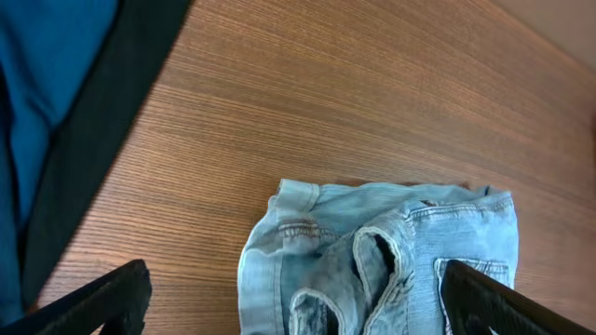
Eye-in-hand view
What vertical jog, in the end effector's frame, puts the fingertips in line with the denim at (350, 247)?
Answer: down: 6.3 cm
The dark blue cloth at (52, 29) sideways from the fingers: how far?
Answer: left: 15.1 cm
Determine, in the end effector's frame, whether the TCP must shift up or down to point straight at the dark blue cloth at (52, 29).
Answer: up
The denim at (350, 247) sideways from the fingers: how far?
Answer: right: 3.5 cm
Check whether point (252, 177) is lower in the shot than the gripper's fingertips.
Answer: nope
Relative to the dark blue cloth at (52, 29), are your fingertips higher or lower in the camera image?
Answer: lower
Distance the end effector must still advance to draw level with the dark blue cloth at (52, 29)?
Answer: 13.2 cm
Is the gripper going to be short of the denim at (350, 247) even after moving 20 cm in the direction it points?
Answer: nope
